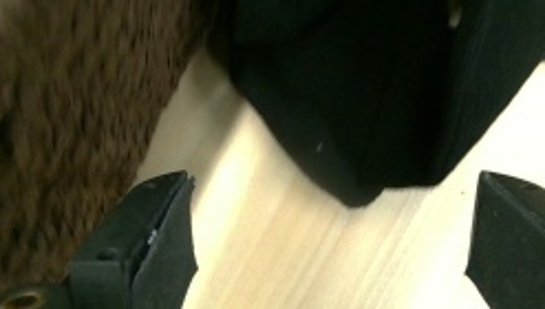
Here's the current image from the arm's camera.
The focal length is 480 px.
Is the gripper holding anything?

No, nothing visible between the jaws

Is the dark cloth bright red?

No, it's black

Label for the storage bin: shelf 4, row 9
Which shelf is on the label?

Shelf 4

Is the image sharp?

No, it's rather blurry

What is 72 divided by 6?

72 divided by 6 is 12.

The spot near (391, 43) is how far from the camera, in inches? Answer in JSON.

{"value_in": 7.7}

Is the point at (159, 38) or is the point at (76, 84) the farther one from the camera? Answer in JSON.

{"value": "point at (159, 38)"}

